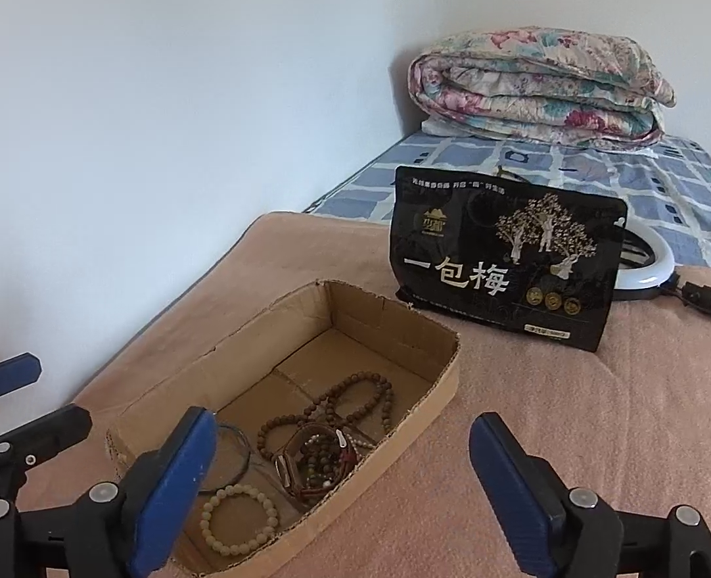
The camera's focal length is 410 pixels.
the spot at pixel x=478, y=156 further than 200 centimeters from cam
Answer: No
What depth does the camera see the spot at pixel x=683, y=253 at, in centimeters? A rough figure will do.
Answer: Depth: 48 centimeters.
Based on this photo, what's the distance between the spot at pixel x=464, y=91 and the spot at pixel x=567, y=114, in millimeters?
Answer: 288 millimeters or so.
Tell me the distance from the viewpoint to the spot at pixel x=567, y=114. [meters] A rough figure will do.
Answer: Approximately 0.90 meters.
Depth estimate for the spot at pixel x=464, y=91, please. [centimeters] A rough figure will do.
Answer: I'd estimate 98 centimeters.
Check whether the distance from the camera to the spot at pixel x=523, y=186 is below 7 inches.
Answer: No
